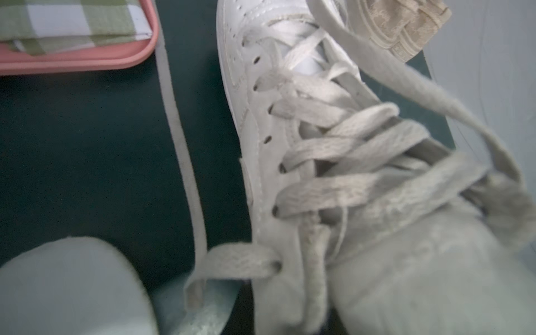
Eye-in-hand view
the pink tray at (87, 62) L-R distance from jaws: left by 106 millimeters
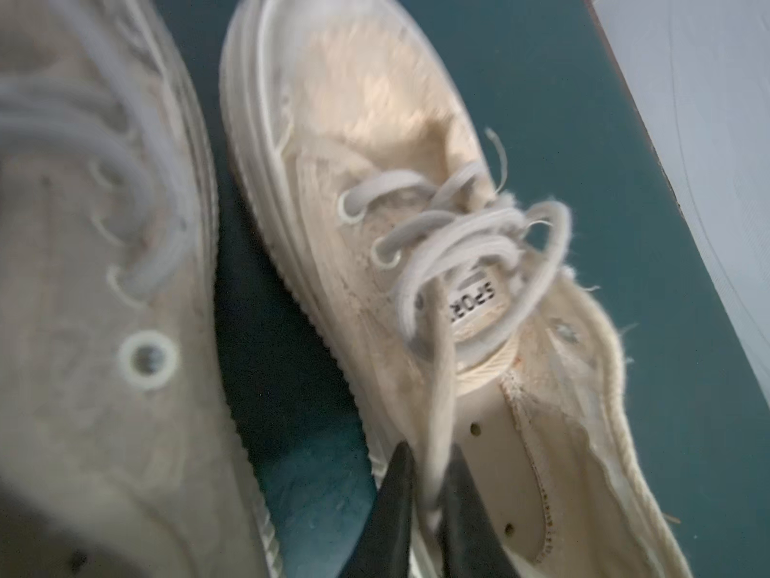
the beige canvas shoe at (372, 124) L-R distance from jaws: left by 23 millimeters
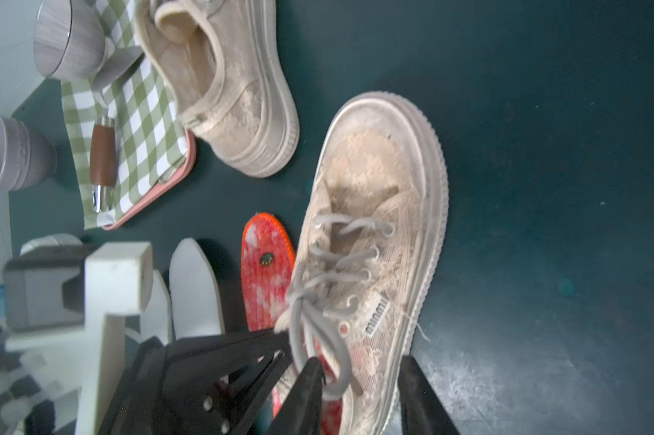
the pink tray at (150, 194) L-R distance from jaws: left by 263 millimeters
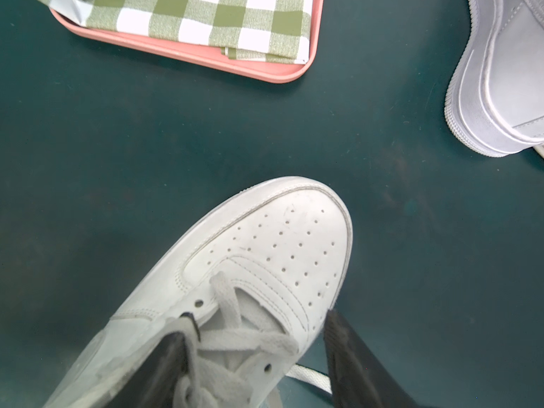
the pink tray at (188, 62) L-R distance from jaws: left by 58 millimeters
